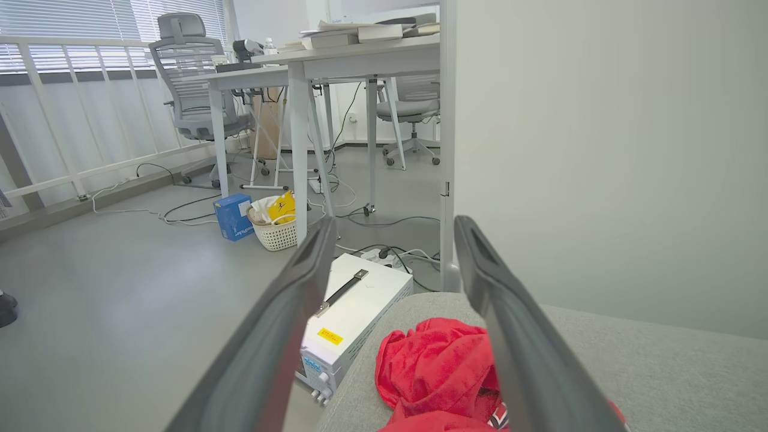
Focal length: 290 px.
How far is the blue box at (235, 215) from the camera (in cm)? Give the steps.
Actual size ≈ 21.8 cm
Edge pixels: (229, 196), (243, 237)
Apparent size = √((243 - 229)² + (237 - 196)²) = 43 px
Distance from the camera = focal length × actual size / apparent size = 290 × 21.8 / 43 = 147.0 cm
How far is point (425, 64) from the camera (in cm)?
67.2
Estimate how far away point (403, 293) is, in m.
0.791
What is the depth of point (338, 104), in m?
3.055
